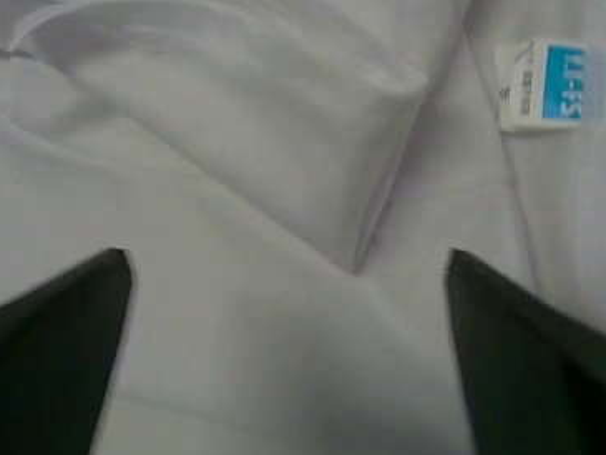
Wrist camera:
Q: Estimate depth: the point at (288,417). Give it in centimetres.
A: 21.2 centimetres
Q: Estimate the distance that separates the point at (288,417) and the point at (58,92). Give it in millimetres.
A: 150 millimetres
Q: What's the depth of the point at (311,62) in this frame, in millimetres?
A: 205 millimetres
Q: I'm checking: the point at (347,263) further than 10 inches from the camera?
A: No
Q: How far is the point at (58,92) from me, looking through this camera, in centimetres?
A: 25.1 centimetres
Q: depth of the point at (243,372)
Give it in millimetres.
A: 219 millimetres
